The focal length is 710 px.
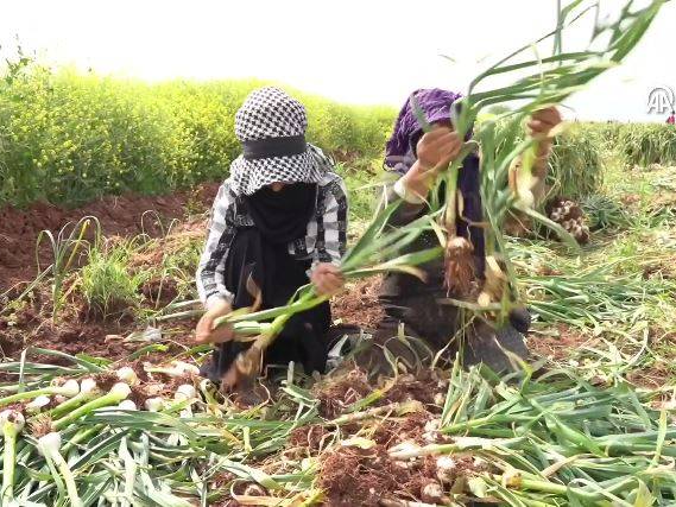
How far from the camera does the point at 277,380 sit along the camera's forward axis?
93.8 inches

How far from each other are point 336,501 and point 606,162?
6065 millimetres

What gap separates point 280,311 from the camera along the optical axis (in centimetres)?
193

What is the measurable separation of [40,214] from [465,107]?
3.48 meters

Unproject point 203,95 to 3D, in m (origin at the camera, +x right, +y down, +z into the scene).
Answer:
(-1.43, -1.69, 7.56)

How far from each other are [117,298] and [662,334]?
2335mm

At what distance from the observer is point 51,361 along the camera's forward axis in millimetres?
2668

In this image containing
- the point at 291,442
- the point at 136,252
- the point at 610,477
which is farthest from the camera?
the point at 136,252

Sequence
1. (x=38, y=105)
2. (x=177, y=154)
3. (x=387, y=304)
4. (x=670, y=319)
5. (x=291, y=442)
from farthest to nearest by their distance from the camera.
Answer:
(x=177, y=154), (x=38, y=105), (x=670, y=319), (x=387, y=304), (x=291, y=442)

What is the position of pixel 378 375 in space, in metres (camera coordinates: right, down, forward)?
(0.13, 0.38, 2.23)

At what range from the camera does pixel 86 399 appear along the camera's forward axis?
2.00m

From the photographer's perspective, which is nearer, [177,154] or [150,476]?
[150,476]

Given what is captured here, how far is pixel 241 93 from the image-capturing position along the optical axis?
8174 mm

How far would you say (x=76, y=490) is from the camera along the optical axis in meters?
1.62

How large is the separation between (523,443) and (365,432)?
1.29 feet

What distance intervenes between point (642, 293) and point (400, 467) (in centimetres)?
223

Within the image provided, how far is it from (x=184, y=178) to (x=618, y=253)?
11.8 ft

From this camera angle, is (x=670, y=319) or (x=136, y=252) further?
(x=136, y=252)

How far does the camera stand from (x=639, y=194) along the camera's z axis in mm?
5704

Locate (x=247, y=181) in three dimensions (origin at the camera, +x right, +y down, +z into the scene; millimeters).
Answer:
(-282, -226, 2211)

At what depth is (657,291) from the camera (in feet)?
11.3

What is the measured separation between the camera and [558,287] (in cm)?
327
